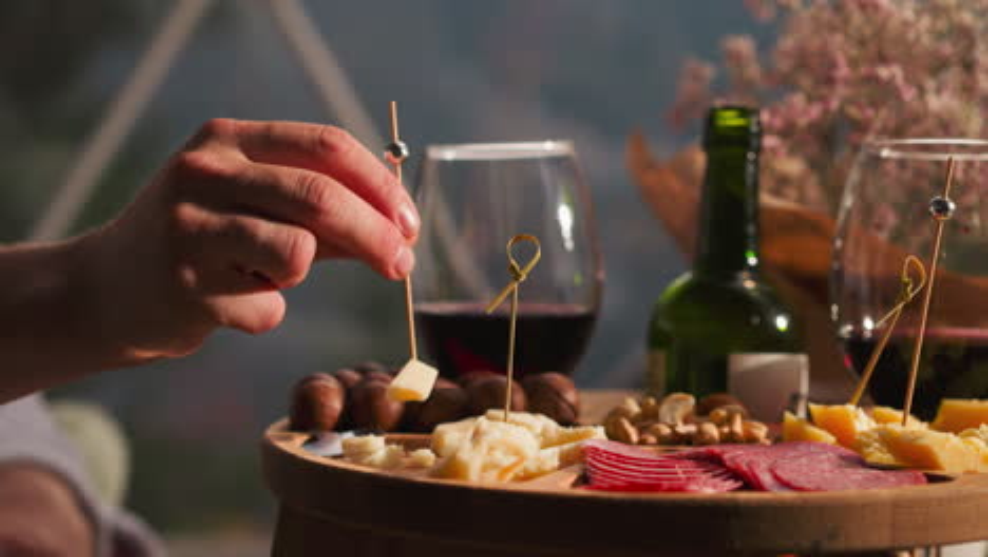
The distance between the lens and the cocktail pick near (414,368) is 0.776 m.
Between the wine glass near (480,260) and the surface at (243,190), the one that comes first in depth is the surface at (243,190).
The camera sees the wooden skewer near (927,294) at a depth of 0.800 m.
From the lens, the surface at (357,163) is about 0.755 m away.
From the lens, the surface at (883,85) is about 1.069 m away.
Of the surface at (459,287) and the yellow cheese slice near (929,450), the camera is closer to the yellow cheese slice near (929,450).
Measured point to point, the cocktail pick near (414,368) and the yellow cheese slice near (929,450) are 0.213 m apart.
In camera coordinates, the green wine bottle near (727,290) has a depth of 0.977 m.
